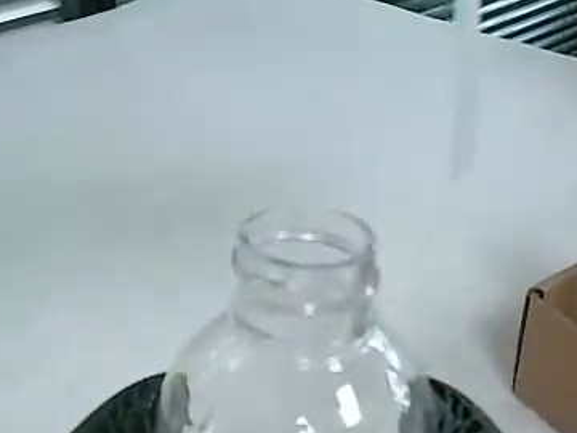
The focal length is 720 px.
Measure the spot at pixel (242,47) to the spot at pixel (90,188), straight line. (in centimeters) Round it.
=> 24 centimeters
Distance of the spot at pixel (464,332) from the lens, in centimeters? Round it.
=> 30 centimeters
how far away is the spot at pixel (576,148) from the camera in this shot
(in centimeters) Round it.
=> 43 centimeters
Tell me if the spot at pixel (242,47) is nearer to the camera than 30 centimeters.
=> no
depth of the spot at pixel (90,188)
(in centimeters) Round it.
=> 42 centimeters
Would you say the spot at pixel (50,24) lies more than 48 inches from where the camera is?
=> no
